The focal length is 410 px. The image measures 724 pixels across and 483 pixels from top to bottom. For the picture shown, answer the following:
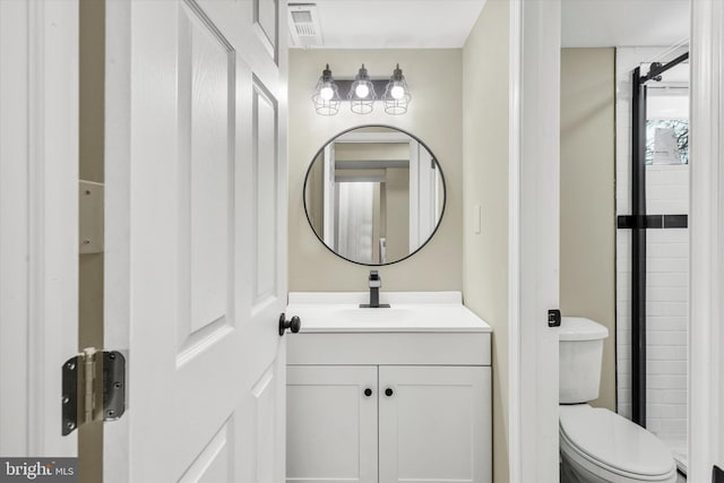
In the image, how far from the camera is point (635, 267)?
2.23 metres

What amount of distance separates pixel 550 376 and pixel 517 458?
1.04ft

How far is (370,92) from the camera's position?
235 cm

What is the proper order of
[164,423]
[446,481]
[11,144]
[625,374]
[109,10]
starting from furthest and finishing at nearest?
1. [625,374]
2. [446,481]
3. [164,423]
4. [109,10]
5. [11,144]

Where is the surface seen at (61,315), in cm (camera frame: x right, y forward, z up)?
(-29, 40, -7)

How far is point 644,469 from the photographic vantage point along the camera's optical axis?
4.66 ft

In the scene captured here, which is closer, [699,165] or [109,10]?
[109,10]

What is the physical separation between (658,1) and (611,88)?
1.50 feet

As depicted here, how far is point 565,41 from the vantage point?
7.25ft

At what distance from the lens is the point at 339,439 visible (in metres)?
1.81

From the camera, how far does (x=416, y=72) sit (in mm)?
2379

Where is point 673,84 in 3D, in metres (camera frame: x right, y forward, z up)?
(1.63, 2.16, 0.82)

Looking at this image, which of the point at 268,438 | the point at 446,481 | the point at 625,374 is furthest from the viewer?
the point at 625,374

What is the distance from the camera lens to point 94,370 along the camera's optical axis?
17.2 inches

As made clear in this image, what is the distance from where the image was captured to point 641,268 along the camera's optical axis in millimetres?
2199

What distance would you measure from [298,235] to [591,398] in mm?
1719

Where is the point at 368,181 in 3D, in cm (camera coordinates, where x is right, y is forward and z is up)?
(4, 240, 35)

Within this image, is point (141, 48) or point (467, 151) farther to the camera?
point (467, 151)

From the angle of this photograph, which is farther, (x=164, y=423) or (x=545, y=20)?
(x=545, y=20)

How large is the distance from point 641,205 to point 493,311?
3.74 ft

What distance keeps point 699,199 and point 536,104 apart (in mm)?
875

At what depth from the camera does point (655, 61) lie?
2.09 m

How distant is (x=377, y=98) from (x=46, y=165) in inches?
85.1
